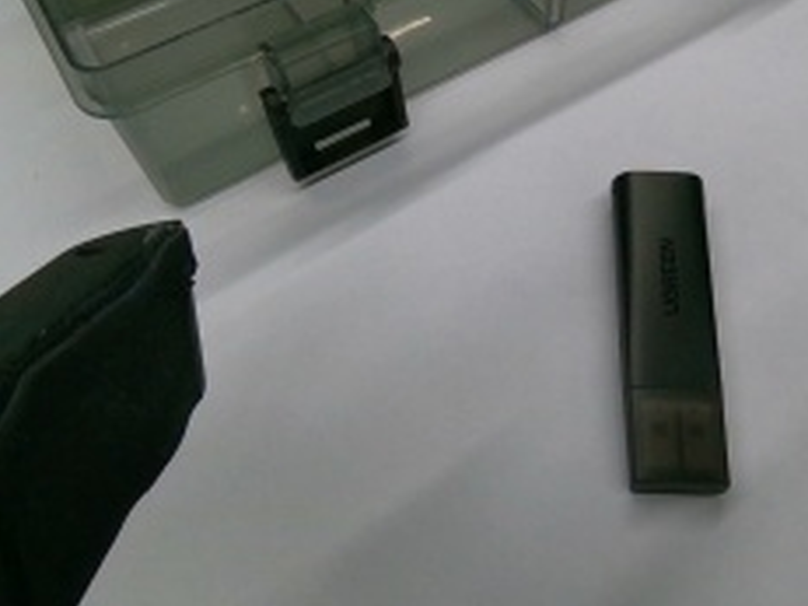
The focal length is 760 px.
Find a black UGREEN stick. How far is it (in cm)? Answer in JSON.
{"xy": [666, 299], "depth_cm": 13.8}
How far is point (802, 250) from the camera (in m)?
0.15
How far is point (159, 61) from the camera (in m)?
0.12
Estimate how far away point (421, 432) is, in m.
0.13
